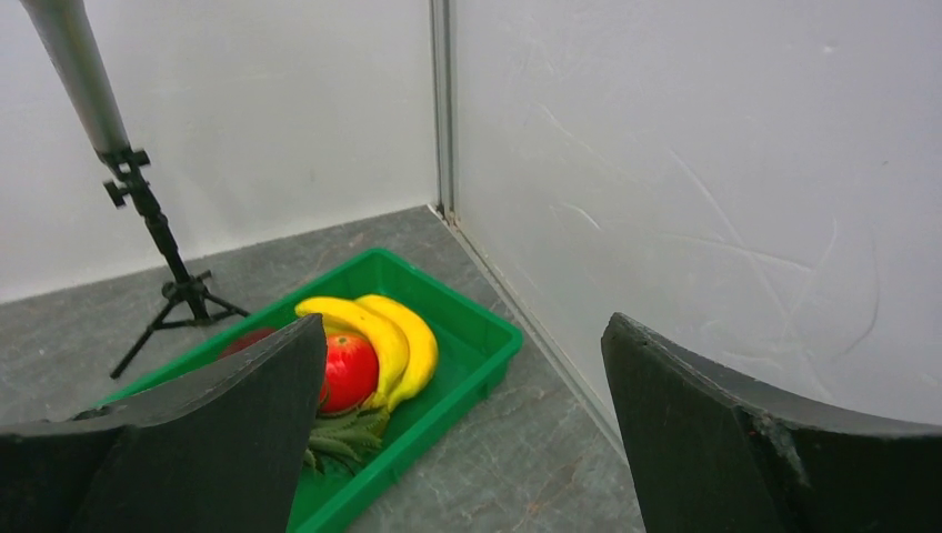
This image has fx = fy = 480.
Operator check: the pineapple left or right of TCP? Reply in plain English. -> I'd say left.
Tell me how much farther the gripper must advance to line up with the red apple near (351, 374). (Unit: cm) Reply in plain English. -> I'd say 12.6 centimetres.
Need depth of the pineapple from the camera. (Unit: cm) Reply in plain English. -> 39.5 centimetres, roughly.
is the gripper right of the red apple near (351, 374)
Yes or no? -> yes
